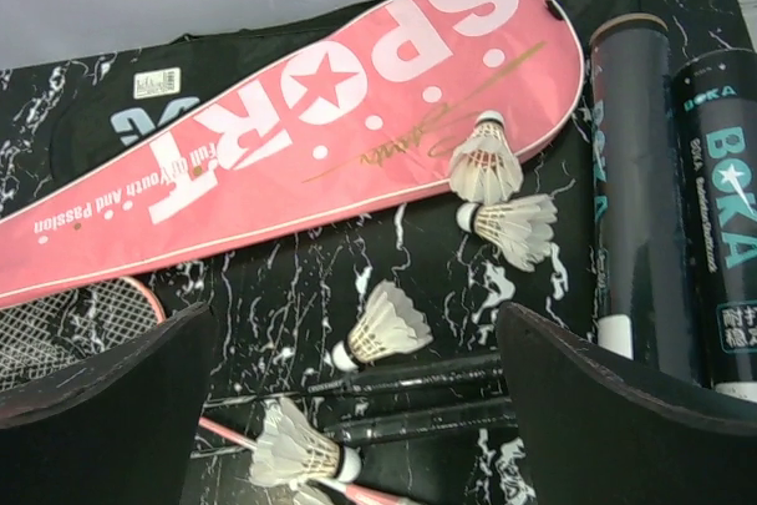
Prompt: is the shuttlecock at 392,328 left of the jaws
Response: nope

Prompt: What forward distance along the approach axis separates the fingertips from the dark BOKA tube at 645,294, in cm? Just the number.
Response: 12.2

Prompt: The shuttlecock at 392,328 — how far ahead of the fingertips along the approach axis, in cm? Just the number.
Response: 12.6

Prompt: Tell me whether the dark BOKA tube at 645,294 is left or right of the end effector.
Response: right

